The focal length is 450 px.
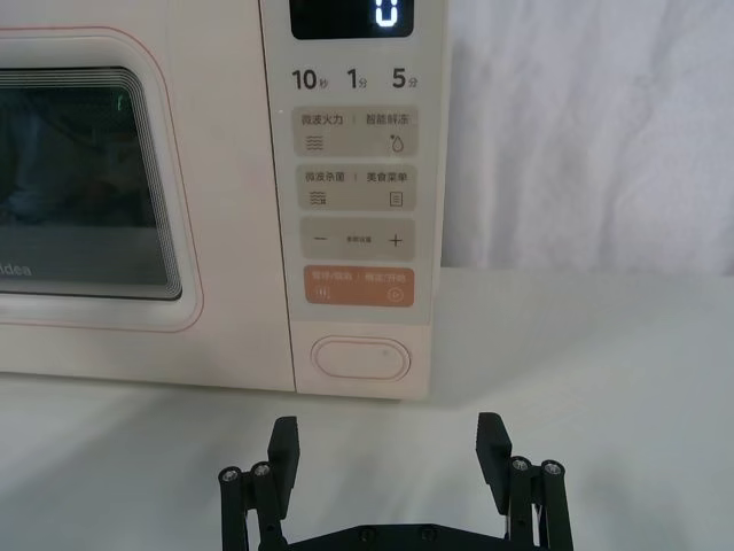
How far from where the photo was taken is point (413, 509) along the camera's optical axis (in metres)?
0.22

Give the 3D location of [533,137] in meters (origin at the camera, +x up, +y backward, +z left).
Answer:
(0.154, -0.491, -0.183)

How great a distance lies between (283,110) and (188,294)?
11.8 cm

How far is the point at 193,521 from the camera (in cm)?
21.3

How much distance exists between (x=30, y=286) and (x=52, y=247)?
0.03 metres

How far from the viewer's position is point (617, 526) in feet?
0.69

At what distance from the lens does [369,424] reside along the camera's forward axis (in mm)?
271

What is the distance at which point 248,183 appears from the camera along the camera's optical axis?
0.23 meters

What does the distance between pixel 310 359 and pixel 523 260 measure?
367 mm

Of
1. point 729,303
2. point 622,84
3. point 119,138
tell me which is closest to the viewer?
point 119,138

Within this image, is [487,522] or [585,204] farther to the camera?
[585,204]

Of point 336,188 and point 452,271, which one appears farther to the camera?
point 452,271

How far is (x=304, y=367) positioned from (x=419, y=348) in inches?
2.72

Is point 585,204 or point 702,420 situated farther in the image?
point 585,204

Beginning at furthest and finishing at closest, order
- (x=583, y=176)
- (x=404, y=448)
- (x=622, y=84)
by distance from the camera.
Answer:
(x=583, y=176) → (x=622, y=84) → (x=404, y=448)

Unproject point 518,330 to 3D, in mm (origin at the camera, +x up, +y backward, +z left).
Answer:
(-42, -364, -123)

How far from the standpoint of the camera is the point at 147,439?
0.26m

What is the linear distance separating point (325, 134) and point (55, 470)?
0.743ft

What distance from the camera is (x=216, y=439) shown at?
0.26 metres

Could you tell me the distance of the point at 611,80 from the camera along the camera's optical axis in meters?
0.46

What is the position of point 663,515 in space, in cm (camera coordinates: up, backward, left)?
(-11.4, -21.5, -14.3)

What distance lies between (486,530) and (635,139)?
0.45 metres

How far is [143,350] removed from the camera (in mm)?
279
